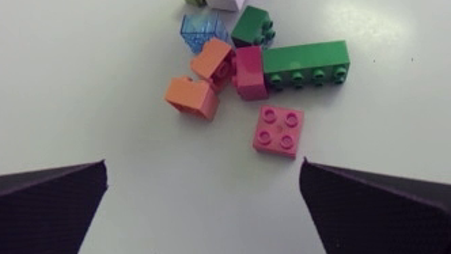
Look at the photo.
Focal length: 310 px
gripper aperture needed for the pink-red brick in metres? -> 0.032
Need depth of the pink-red brick from the camera. Measure in metres. -> 0.209
